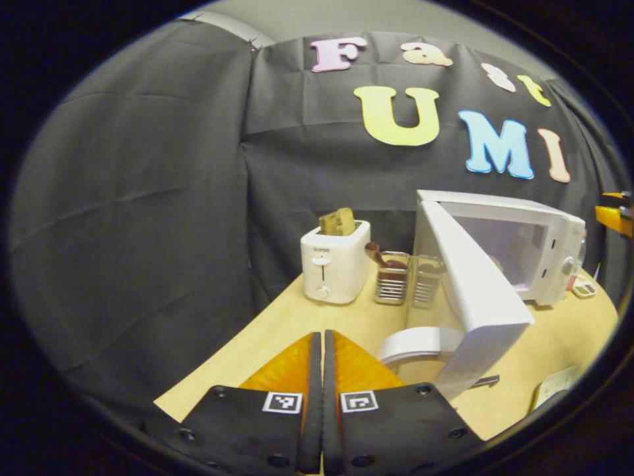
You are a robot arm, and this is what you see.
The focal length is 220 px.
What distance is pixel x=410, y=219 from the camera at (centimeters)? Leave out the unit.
79.3
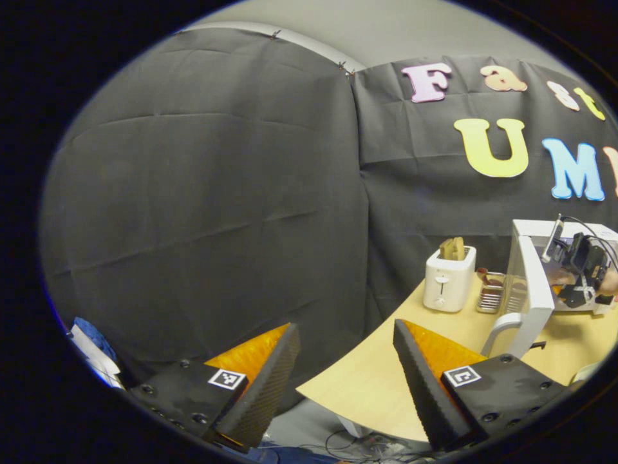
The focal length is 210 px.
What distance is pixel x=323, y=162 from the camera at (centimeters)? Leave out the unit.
84.4
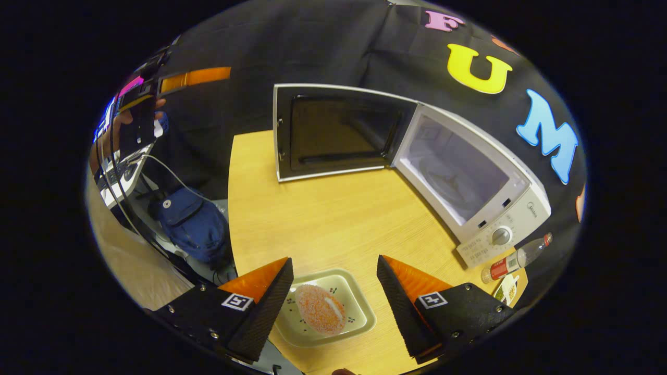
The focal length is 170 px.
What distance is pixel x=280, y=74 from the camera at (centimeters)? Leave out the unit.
88.3
